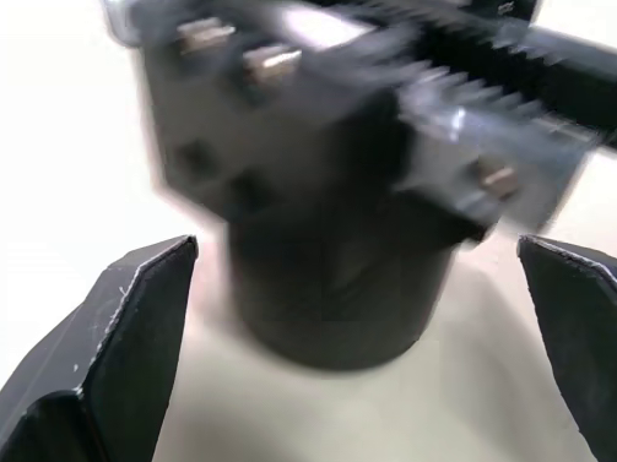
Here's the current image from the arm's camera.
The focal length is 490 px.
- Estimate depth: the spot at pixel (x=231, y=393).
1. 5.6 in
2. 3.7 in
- 2
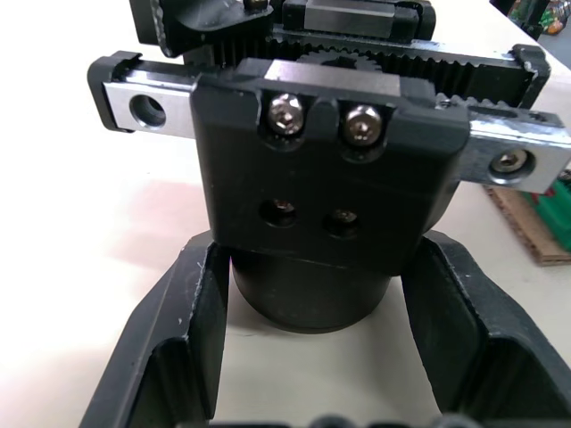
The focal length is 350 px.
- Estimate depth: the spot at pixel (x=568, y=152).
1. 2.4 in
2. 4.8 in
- 1
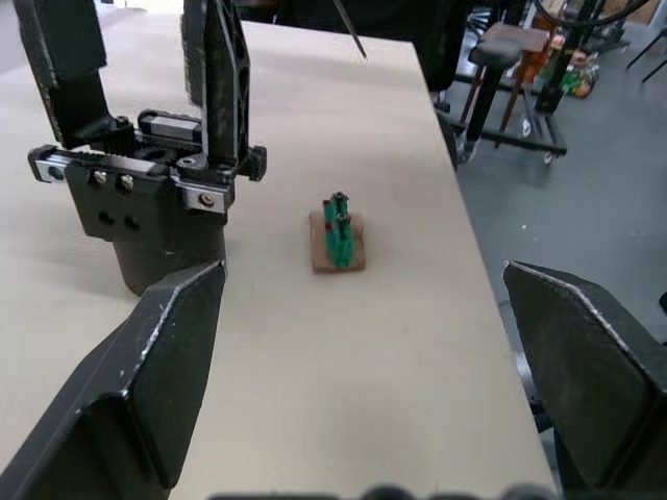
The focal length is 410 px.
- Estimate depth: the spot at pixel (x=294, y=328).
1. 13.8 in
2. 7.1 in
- 2
